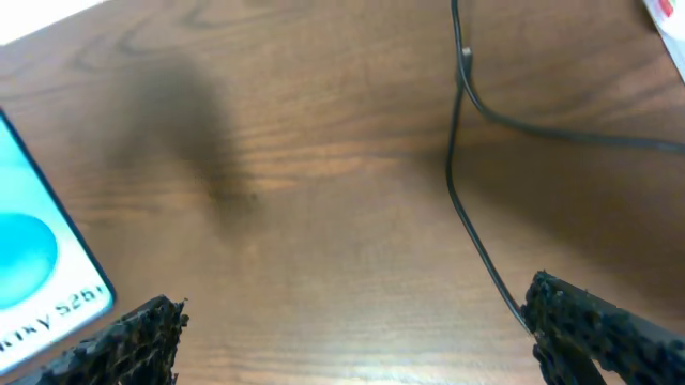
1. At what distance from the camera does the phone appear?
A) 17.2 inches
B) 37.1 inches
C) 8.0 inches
C) 8.0 inches
